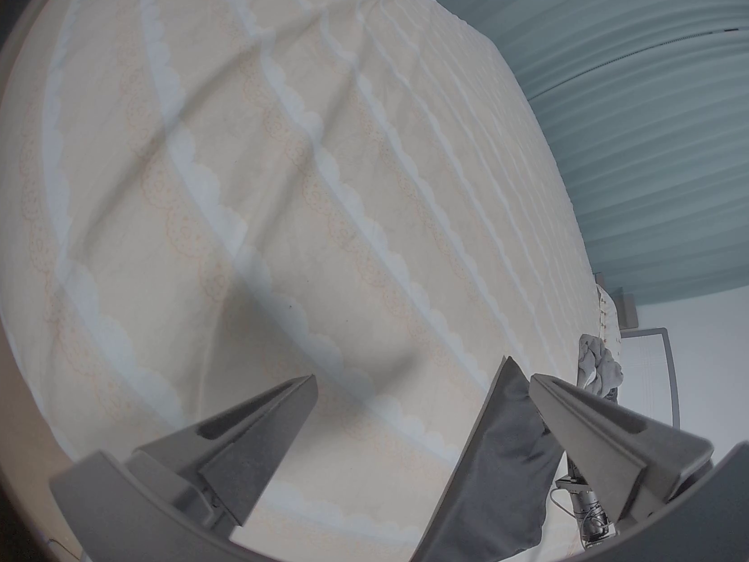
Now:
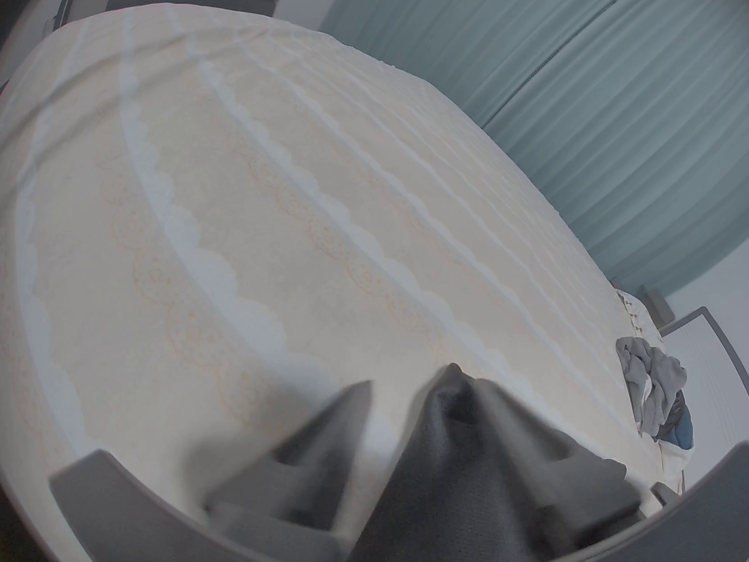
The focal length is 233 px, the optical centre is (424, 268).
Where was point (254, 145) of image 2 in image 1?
[431, 214]
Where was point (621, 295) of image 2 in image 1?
[600, 292]
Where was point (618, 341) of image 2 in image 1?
[582, 336]
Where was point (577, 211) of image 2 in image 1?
[587, 207]
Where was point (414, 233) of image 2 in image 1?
[499, 274]
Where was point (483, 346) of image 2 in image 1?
[516, 341]
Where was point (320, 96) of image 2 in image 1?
[446, 129]
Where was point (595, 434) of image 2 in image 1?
hidden
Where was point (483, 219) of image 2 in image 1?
[527, 247]
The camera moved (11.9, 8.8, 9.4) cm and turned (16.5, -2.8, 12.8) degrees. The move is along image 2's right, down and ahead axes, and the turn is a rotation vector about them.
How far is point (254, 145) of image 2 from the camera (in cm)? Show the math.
In image 1: (431, 214)
Lens distortion: too large to triangulate
Depth ≈ 11.5 cm
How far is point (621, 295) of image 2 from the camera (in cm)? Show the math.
In image 1: (600, 292)
Lens distortion: too large to triangulate
Depth ≈ 105.2 cm
